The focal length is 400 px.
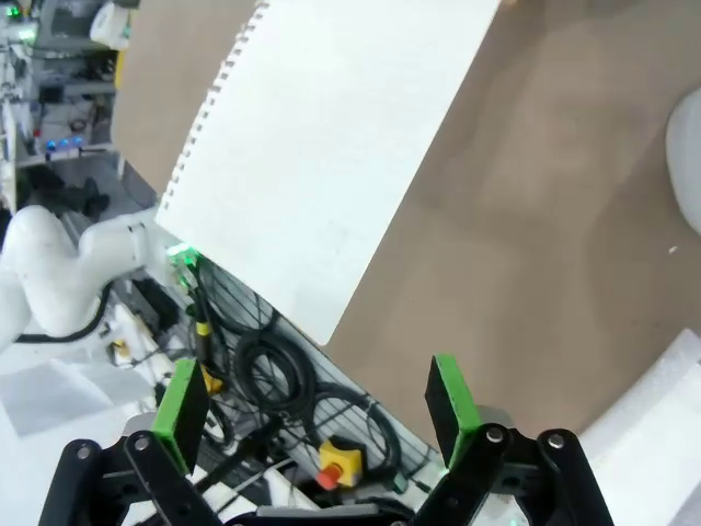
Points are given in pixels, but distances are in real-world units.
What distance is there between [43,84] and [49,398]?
5.827 ft

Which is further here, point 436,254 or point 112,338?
point 112,338

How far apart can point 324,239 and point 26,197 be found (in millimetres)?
2707

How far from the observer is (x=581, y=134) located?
0.28 m

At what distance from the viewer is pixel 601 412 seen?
1.089ft

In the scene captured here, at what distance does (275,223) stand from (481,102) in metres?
0.24

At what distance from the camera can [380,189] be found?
0.17 m

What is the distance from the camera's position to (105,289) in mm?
710

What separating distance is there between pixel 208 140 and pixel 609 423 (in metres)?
0.43

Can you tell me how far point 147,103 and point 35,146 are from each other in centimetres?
253.9

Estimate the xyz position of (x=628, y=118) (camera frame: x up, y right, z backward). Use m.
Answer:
(0.127, 0.229, -0.255)

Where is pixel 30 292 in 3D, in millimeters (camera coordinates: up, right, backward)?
(-33, -548, -518)

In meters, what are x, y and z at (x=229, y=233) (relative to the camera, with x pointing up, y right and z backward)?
(0.020, -0.065, -0.203)

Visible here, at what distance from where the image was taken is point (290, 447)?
830 millimetres

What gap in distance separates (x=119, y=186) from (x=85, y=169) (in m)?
0.61

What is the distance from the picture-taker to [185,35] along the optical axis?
0.49m

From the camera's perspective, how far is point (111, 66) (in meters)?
1.82

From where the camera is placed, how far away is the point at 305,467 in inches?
33.50

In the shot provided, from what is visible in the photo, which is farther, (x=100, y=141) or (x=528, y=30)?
(x=100, y=141)

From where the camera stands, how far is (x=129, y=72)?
0.59 m

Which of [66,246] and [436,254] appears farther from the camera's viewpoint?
[66,246]

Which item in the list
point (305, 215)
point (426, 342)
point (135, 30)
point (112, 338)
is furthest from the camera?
point (112, 338)

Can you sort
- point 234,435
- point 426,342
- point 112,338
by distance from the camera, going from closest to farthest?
point 426,342 → point 234,435 → point 112,338
